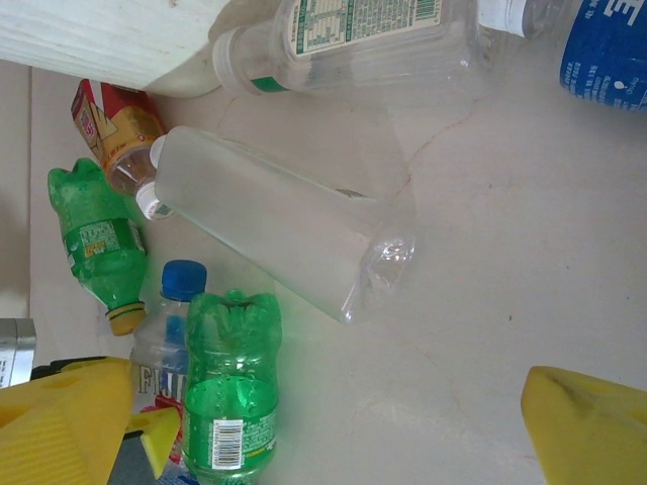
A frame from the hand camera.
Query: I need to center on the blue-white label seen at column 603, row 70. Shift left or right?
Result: right
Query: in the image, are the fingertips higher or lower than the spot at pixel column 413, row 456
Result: higher
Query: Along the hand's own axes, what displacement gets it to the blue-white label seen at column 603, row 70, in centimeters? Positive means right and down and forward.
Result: (9.0, -6.5, 7.2)
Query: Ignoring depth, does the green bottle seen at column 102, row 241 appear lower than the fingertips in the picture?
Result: no
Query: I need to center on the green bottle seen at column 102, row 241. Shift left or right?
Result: left
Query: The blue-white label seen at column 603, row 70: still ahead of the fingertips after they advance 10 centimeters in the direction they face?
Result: no
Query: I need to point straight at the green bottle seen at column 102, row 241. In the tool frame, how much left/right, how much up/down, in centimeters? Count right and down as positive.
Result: (-18.8, 7.7)
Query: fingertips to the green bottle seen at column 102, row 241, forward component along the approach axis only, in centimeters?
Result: 22.7
